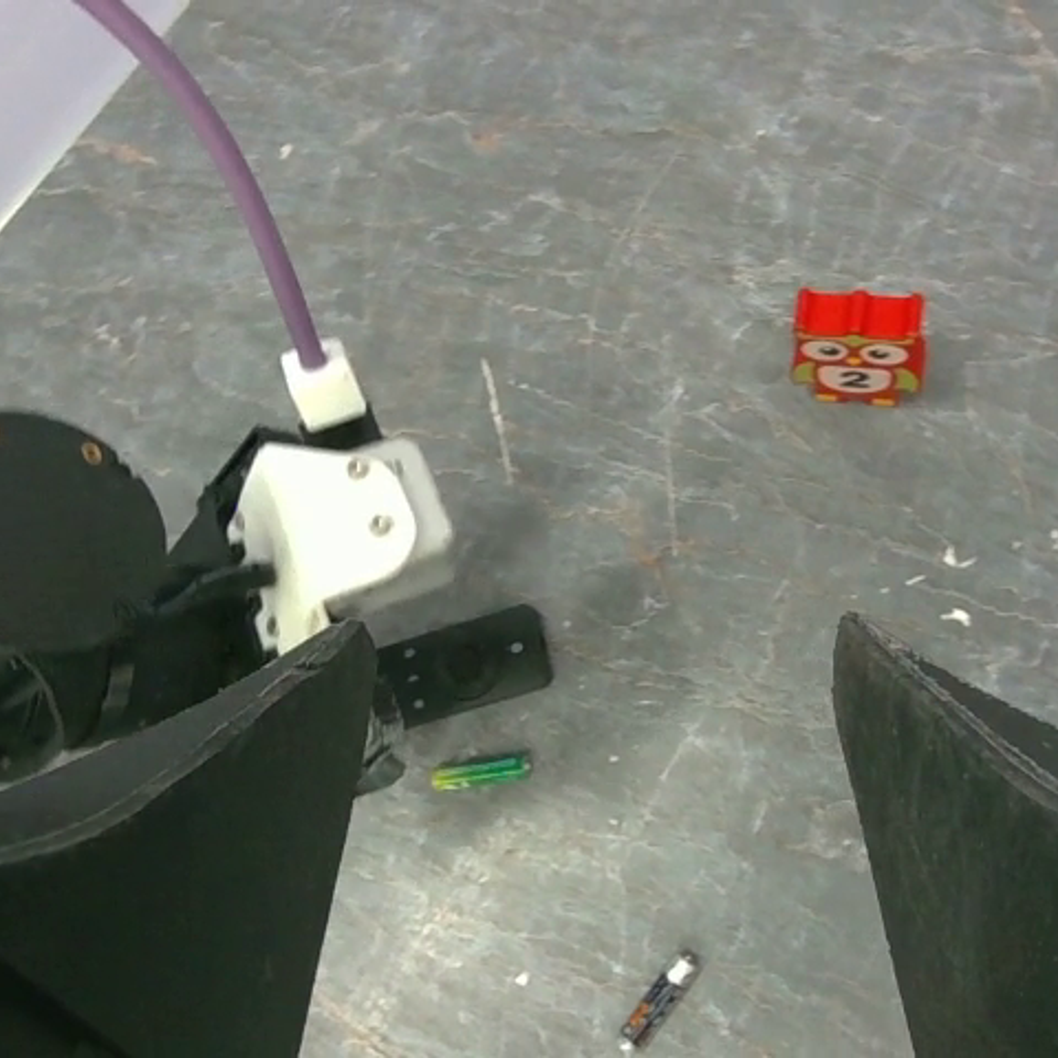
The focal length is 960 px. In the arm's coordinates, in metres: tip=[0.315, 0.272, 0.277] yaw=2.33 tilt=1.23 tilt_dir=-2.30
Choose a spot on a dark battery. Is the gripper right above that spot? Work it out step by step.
Dark battery: at (668, 990)
Going straight down, the gripper lands at: (758, 776)
Error right in the picture ≈ -0.039 m
Error up in the picture ≈ -0.082 m
Picture right, in the arm's axes = (cos(yaw), sin(yaw)) = (cos(2.33), sin(2.33)) = (-0.688, 0.725)
Picture up, in the arm's axes = (-sin(yaw), cos(yaw)) = (-0.725, -0.688)
Move = error right * picture right + error up * picture up = -0.039 * (-0.688, 0.725) + (-0.082) * (-0.725, -0.688) = (0.086, 0.028) m
New position = tip + move = (0.315, 0.272) + (0.086, 0.028) = (0.401, 0.300) m
Length of the move = sqrt(0.086^2 + 0.028^2) = 0.090 m
Lined up (within 0.02 m)? 0.090 >= 0.02, so no
